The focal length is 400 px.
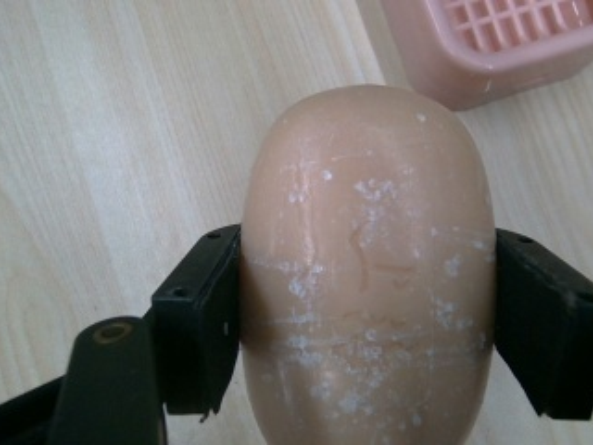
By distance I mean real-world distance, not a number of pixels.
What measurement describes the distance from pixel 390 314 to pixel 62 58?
17.8cm

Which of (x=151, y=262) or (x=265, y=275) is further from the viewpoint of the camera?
(x=151, y=262)

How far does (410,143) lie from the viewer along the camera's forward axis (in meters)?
0.074

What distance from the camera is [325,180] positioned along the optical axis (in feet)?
0.238

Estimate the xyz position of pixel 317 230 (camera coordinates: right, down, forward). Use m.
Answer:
(0.004, 0.001, 0.072)

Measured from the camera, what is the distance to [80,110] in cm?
17.3

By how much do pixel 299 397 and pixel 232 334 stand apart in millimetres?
19

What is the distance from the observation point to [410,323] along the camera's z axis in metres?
0.069

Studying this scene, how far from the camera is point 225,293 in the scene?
78 millimetres

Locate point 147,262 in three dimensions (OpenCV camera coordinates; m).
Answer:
(-0.060, 0.016, 0.168)

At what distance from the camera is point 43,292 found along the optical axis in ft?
0.549

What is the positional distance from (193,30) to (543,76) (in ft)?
0.484

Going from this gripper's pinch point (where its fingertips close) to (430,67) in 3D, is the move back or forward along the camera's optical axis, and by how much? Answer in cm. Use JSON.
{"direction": "forward", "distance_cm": 3.9}

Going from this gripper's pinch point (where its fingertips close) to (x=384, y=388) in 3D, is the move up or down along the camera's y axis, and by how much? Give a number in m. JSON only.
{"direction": "down", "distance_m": 0.022}

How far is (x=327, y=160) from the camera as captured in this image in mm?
73

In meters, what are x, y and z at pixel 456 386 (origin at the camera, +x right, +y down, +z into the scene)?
(0.030, 0.030, 0.072)

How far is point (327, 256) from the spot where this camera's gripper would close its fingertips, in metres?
0.042

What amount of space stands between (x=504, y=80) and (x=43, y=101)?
186 mm

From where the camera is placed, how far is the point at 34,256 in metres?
0.169

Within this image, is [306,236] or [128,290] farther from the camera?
[128,290]

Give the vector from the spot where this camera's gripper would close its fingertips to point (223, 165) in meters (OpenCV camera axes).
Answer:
(-0.047, -0.030, 0.058)

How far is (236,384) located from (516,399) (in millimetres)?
114

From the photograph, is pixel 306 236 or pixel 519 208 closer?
pixel 306 236

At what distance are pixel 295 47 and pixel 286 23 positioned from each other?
0.012m

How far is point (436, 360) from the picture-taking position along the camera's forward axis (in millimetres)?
70
